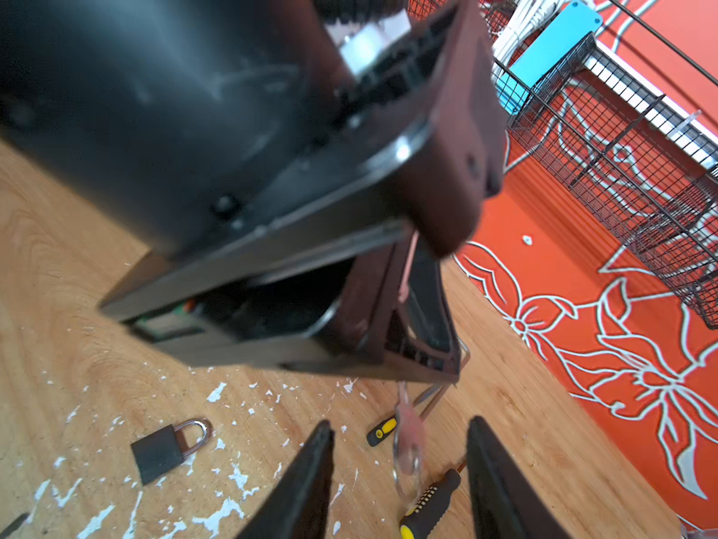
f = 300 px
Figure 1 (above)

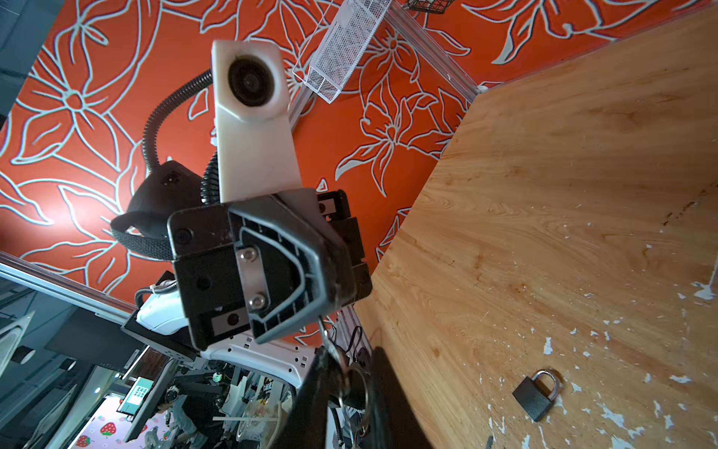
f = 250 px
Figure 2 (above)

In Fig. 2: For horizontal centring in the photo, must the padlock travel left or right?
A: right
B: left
B: left
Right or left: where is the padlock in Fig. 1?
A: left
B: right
A: left
